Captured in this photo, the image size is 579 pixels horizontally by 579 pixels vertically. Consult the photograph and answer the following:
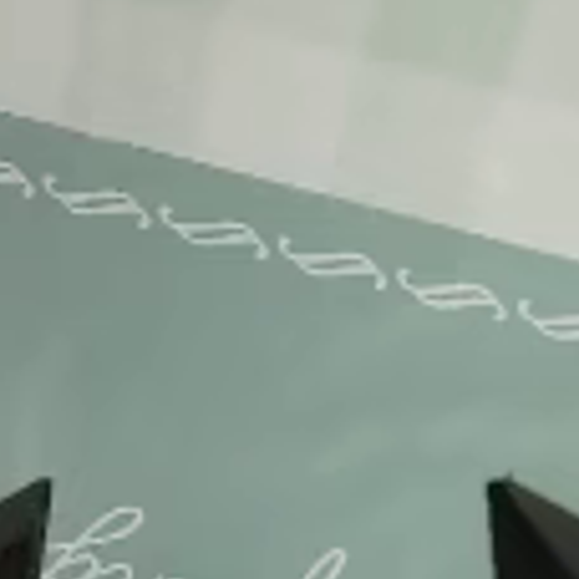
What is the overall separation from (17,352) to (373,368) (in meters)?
0.109

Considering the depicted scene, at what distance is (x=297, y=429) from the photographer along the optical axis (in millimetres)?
358

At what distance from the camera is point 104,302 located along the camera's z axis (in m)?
0.349

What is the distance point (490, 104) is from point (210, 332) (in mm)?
106

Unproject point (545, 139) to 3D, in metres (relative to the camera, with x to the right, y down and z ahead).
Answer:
(0.071, -0.042, 0.326)

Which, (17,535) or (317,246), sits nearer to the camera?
(17,535)

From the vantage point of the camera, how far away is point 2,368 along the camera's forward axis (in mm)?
358

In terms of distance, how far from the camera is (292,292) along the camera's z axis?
13.59 inches

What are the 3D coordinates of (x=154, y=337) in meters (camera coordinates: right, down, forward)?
(-0.041, 0.015, 0.352)

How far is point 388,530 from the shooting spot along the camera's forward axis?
1.204 feet

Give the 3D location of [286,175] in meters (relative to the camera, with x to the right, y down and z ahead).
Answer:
(-0.001, -0.033, 0.335)

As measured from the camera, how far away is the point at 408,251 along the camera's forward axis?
33.9 cm

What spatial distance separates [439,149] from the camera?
12.97 inches

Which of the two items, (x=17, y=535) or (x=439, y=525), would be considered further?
(x=439, y=525)

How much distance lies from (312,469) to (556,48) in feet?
0.476

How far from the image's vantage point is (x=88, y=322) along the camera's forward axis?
351mm

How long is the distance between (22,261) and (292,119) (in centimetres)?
9.1

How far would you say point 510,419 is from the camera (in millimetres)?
353

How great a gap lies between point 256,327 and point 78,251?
0.058 metres

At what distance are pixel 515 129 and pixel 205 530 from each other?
158 millimetres

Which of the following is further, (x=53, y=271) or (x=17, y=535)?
(x=53, y=271)
